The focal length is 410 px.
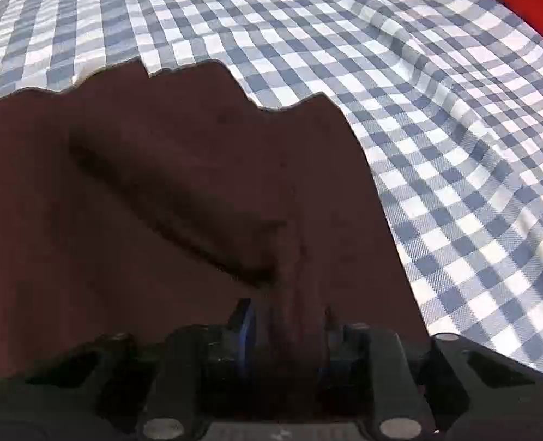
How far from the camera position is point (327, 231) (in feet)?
0.65

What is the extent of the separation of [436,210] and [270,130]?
11.8 centimetres

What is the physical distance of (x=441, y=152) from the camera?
274 millimetres

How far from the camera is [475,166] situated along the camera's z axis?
0.26 meters

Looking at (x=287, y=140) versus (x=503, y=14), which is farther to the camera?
(x=503, y=14)

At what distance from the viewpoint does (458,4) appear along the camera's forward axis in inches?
17.58

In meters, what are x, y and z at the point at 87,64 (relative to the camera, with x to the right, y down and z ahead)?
(-0.177, -0.149, 0.338)

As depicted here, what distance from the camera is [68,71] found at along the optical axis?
0.33 m

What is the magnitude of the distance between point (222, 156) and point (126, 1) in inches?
14.01

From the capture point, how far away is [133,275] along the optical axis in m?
0.19

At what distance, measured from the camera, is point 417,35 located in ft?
1.29

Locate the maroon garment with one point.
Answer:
(59, 217)

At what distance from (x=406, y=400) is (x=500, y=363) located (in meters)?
0.03

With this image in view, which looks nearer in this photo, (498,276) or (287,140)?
(498,276)

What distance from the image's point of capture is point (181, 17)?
0.40 m

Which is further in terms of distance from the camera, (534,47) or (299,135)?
(534,47)

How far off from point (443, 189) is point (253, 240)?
0.14m

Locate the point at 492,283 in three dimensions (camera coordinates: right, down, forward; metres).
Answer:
(0.127, 0.037, 0.207)
